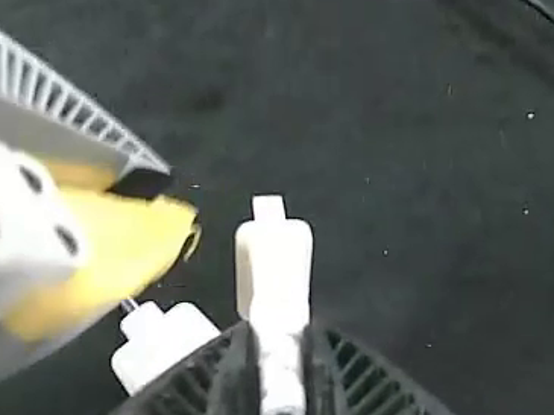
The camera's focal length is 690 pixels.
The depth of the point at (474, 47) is 9.6 in.
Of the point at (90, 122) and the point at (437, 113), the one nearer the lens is the point at (90, 122).
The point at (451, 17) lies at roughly 9.7 in from the camera.
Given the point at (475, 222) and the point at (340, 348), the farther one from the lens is the point at (475, 222).
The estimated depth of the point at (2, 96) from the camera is 4.7 in.
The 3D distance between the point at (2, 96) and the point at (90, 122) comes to 0.8 in.
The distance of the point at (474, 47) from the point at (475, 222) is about 2.5 in.
